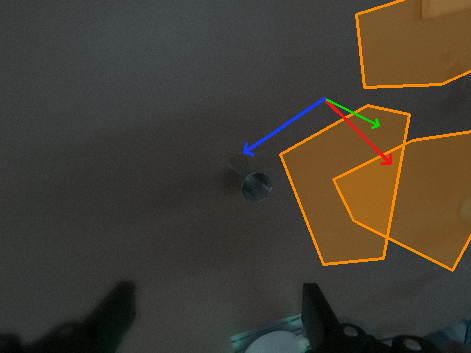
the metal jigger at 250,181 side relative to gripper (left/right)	right
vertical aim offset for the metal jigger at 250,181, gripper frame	up by 35 millimetres
